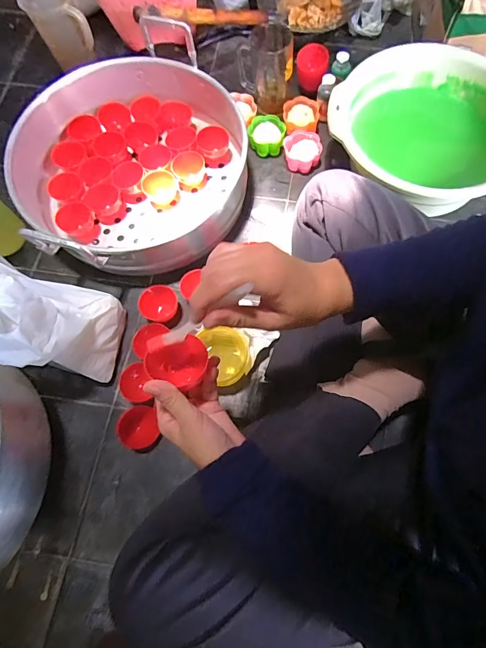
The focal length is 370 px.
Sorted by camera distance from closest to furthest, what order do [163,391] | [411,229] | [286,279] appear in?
[286,279], [163,391], [411,229]

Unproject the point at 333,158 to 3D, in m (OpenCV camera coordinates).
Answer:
(0.170, -0.302, 0.685)

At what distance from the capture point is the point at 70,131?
0.709m

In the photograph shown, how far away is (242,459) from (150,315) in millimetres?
271

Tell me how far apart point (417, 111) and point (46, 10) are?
0.661 metres

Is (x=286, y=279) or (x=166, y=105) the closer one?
(x=286, y=279)

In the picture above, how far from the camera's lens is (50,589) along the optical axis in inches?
18.79

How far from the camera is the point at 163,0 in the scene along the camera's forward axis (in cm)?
72.3

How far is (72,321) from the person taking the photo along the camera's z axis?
20.28 inches

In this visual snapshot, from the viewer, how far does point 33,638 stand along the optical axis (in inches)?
17.89

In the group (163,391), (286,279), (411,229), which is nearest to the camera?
(286,279)

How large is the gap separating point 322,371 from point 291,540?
0.252 metres

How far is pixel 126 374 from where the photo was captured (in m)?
0.541

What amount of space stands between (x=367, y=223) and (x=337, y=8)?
0.575 meters

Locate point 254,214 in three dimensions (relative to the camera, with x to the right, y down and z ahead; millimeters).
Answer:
(27, -191, 669)

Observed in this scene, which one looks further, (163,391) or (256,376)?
(256,376)

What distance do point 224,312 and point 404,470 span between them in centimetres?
27.6

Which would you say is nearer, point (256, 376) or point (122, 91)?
point (256, 376)

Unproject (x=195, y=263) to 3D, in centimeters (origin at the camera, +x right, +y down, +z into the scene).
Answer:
(-7.4, -9.8, 64.1)

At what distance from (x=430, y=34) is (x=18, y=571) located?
1040 millimetres

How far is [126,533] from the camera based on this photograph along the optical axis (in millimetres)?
497

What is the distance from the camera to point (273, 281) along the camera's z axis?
0.264 meters

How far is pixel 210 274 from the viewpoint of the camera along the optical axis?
0.870 feet
